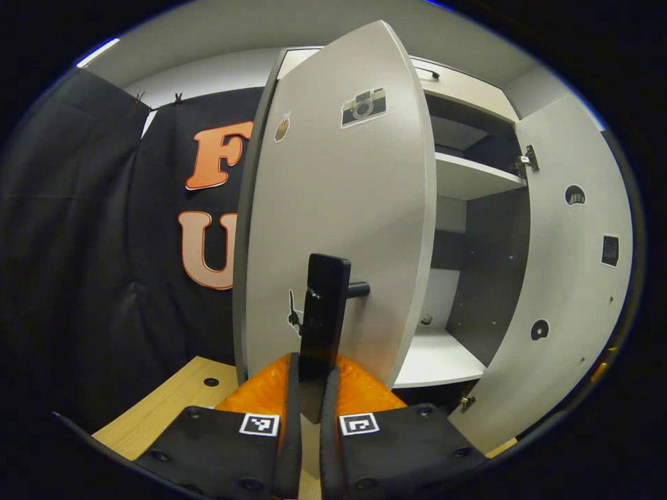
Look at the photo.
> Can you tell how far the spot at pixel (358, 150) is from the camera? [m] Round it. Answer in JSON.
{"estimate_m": 0.14}
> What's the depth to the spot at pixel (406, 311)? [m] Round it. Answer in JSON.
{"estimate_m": 0.11}
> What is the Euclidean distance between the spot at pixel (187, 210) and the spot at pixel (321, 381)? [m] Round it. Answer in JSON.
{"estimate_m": 0.79}
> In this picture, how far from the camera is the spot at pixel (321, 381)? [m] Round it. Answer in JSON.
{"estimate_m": 0.11}
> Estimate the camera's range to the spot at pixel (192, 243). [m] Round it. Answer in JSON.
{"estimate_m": 0.66}
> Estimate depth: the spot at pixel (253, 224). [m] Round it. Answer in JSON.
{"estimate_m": 0.28}
